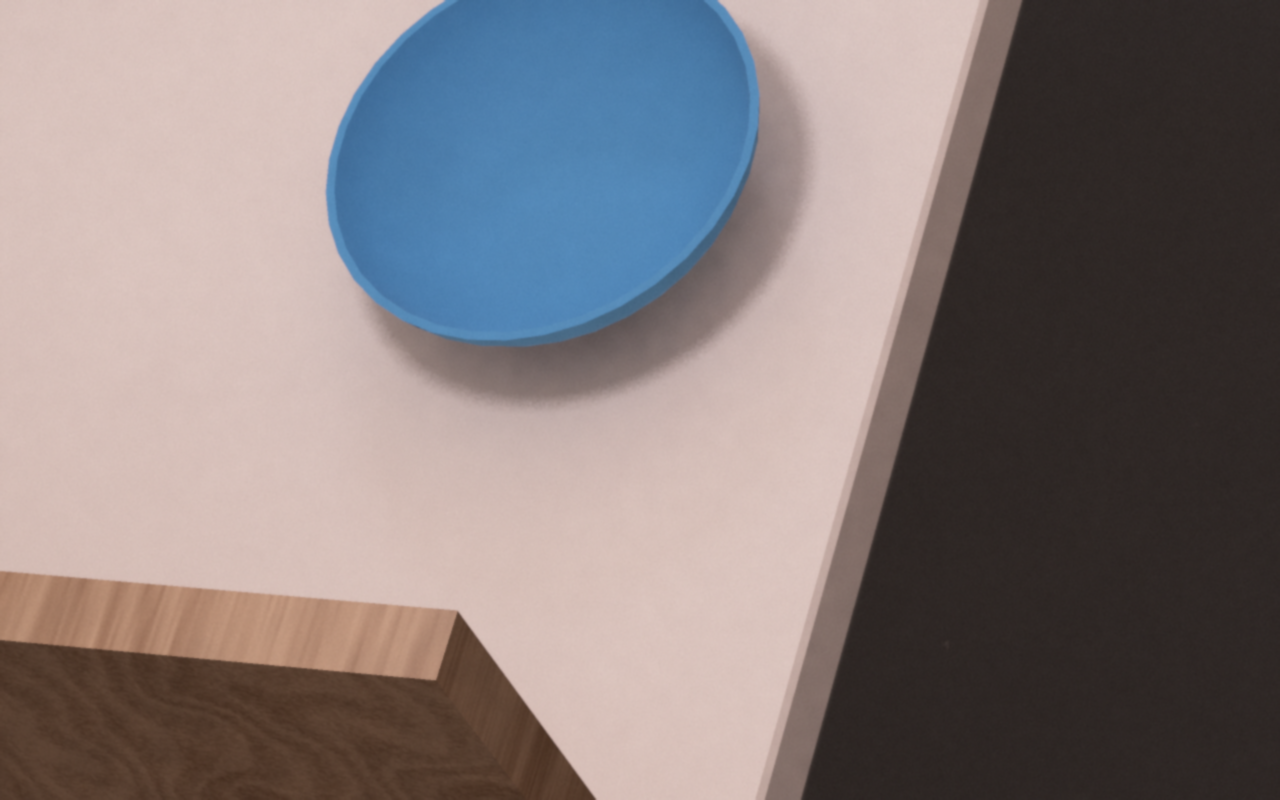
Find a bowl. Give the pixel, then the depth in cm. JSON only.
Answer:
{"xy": [542, 163], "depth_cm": 173.4}

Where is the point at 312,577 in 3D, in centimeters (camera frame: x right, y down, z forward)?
(-10.1, 5.5, 168.4)

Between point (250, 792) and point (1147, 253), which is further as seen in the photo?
point (1147, 253)

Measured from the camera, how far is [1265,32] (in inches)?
95.74

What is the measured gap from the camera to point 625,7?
173.2cm

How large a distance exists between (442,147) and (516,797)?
1.224 ft

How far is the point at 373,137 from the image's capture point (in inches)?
68.22

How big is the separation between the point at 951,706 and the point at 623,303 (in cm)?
68.4

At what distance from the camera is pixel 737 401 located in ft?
5.463

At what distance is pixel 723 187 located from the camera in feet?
5.551

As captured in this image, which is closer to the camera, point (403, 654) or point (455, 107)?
point (403, 654)

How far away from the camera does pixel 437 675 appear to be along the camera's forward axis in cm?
136.7

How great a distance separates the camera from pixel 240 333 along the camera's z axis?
1744 mm

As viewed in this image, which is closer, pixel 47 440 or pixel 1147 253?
pixel 47 440

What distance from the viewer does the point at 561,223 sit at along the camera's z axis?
1.718m

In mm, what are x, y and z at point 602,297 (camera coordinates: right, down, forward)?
(-12, -32, 1696)

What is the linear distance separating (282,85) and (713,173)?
170 mm

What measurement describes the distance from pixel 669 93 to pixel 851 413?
0.456 ft
